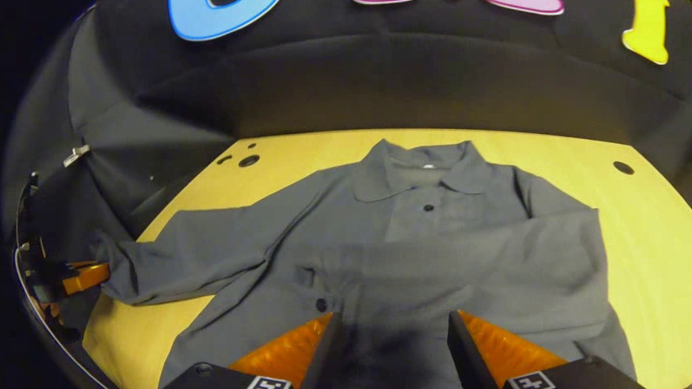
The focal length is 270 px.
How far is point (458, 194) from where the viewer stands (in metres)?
0.362

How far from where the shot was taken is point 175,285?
281 millimetres

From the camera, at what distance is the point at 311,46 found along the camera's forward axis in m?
0.417

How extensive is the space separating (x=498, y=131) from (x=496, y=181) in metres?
0.216

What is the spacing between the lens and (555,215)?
0.884 feet

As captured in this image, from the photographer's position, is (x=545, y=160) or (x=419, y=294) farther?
(x=545, y=160)

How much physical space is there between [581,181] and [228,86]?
756 millimetres

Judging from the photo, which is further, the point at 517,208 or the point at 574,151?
the point at 574,151

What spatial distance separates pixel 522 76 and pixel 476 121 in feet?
0.513

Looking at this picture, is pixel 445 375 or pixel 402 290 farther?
pixel 402 290

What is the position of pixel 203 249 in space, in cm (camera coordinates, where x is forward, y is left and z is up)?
(33.9, 21.2, -8.7)

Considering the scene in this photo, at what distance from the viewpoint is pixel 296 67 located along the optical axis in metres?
0.460

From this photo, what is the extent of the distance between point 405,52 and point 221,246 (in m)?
0.465

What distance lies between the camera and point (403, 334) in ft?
0.657

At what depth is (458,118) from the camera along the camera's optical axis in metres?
0.500

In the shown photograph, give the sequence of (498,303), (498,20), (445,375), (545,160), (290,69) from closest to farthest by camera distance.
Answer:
(445,375) < (498,303) < (498,20) < (545,160) < (290,69)

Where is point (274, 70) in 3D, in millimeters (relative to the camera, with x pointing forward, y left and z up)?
(470, 154, 284)

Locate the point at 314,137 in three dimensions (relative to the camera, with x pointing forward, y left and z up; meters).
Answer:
(0.613, 0.077, 0.152)

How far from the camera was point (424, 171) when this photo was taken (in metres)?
0.417

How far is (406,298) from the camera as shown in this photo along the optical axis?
23.1 centimetres

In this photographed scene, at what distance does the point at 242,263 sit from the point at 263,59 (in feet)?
1.404

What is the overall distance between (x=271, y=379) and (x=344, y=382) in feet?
0.507

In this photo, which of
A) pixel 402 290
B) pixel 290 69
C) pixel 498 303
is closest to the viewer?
pixel 498 303
